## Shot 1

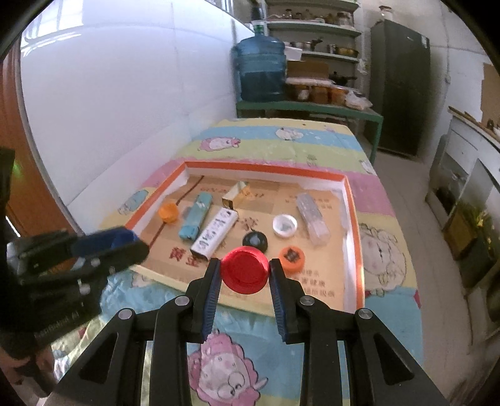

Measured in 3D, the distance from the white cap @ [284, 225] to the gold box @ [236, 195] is 83 millimetres.
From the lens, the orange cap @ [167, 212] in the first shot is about 269 millimetres away.
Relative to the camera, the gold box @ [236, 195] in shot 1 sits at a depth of 274 millimetres.
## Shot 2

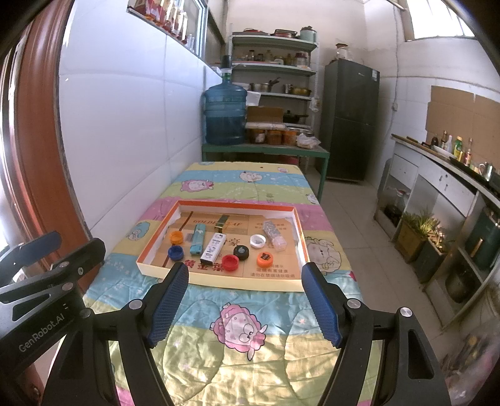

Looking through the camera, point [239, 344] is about 216 millimetres away.
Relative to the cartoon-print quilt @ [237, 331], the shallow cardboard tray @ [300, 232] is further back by 152 millimetres.
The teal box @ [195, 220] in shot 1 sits 253 millimetres from the camera.
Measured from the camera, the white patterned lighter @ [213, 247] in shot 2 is 358 millimetres away.
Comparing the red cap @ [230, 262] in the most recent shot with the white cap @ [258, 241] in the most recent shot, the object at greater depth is the white cap.
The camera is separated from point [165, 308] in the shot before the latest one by 71 millimetres.
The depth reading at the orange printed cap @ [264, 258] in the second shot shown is 340 millimetres.
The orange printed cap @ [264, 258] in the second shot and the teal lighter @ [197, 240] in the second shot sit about 138 millimetres from each other.
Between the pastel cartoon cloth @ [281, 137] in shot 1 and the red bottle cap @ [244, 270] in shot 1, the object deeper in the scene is the pastel cartoon cloth.
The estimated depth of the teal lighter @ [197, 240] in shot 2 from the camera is 374 millimetres.
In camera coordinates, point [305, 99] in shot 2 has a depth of 1843 millimetres.
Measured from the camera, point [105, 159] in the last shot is 316 millimetres away.
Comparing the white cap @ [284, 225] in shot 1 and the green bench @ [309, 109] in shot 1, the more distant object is the green bench.
